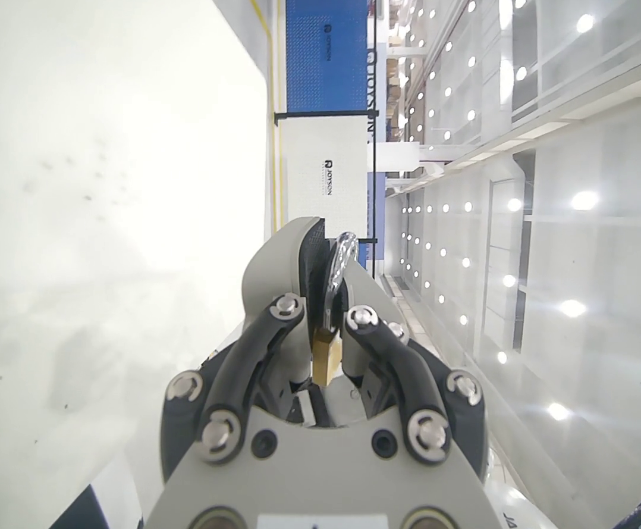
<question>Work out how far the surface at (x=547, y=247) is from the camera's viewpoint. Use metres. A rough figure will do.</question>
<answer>4.3</answer>
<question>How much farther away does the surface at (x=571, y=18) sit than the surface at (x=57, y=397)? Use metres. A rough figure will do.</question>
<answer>3.0</answer>
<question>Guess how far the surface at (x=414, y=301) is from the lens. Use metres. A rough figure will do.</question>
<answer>7.7</answer>
